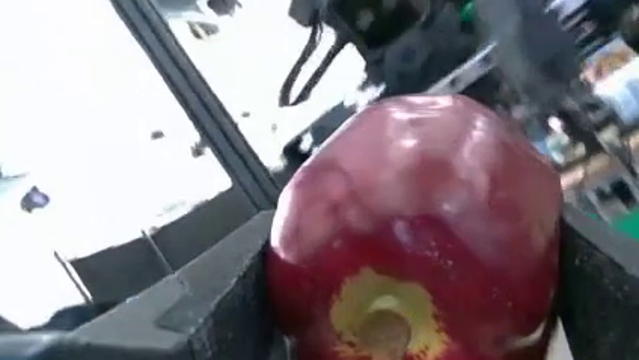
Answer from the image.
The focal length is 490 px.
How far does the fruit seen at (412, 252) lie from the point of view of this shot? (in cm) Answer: I'd estimate 8.5 cm.
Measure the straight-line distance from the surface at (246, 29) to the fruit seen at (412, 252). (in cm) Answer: Approximately 372.4 cm.
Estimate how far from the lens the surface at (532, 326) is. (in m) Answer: Roughly 0.085 m from the viewpoint.
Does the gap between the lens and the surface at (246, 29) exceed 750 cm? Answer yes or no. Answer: No.
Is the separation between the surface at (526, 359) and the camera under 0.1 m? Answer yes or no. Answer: Yes.
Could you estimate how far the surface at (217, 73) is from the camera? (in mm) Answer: I'd estimate 3760 mm.
